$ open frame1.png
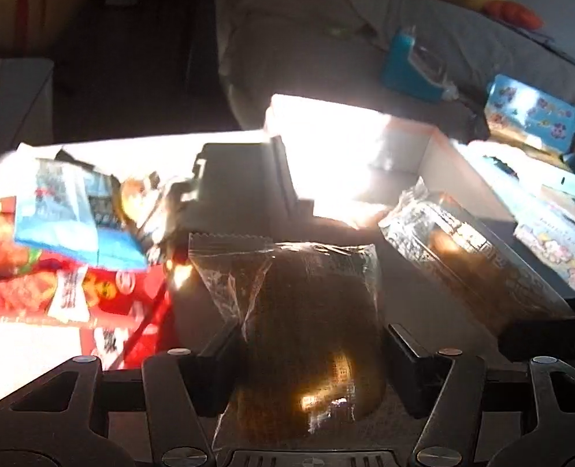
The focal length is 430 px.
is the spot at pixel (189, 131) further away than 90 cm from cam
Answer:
yes
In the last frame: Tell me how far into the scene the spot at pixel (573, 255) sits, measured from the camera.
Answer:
about 58.4 cm
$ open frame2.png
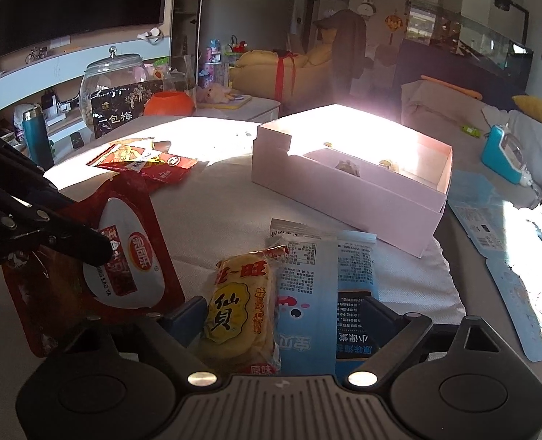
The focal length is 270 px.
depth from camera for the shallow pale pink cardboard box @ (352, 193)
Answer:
about 23.5 cm
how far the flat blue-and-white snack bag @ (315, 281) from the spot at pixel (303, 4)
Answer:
about 607.9 cm
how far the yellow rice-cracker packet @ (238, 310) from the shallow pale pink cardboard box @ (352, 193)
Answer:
about 15.0 cm
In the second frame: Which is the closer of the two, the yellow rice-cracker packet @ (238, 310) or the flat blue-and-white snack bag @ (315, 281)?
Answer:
the yellow rice-cracker packet
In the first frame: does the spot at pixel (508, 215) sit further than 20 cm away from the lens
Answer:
yes
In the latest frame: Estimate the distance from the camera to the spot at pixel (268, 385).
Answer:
about 5.1 cm
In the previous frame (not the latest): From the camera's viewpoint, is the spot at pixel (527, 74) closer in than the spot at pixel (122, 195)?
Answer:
no
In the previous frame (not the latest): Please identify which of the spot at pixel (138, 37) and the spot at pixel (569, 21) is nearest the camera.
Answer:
the spot at pixel (569, 21)
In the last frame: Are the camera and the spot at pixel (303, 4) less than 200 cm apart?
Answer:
no
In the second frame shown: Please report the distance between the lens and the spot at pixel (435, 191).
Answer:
about 18.9 cm
